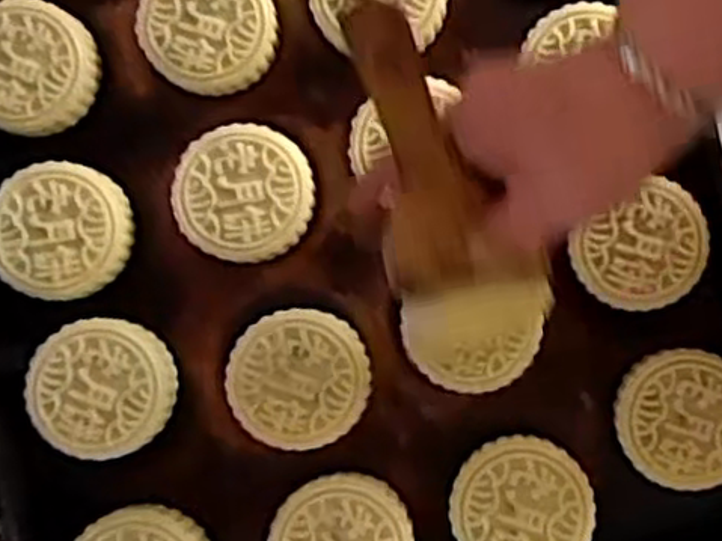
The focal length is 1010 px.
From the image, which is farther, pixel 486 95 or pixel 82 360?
pixel 82 360

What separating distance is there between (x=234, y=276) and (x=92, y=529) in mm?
144

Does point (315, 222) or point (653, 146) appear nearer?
point (653, 146)

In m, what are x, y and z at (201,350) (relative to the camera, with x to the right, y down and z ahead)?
(-0.084, 0.042, 0.552)

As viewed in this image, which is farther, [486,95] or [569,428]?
[569,428]

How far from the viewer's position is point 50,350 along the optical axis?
1.763ft

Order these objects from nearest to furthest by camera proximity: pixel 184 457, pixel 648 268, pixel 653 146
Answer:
pixel 653 146 → pixel 648 268 → pixel 184 457

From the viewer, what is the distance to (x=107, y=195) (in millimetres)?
546

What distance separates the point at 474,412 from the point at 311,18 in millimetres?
231

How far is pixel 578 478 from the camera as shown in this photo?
19.84 inches

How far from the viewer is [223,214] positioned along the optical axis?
530mm

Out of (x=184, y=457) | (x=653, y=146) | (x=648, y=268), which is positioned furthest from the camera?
(x=184, y=457)

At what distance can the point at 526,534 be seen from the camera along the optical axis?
1.647ft

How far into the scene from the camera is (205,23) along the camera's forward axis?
0.535 m

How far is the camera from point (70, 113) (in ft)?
1.818

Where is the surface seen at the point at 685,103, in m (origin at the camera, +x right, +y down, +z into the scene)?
(0.125, -0.065, 0.375)

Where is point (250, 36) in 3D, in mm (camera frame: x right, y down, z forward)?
(-58, -124, 534)

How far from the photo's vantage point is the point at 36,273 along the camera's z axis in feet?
1.764

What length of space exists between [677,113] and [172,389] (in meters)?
0.300

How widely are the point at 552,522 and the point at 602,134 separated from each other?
0.693 feet

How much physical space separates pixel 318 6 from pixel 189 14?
0.224 feet

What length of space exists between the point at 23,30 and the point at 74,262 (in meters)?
0.127

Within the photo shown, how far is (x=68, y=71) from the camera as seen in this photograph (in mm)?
547
